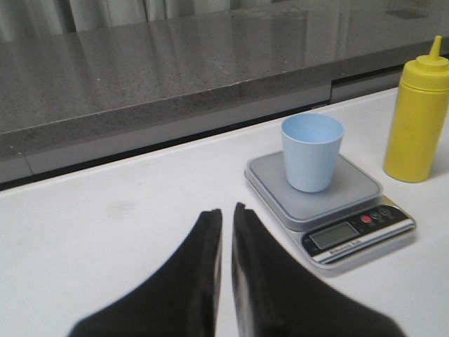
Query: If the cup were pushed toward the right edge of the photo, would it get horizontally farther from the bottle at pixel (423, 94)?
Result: No.
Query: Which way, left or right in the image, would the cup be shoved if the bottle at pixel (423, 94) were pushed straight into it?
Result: Left.
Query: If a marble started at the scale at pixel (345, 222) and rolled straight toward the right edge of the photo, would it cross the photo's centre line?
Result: No.
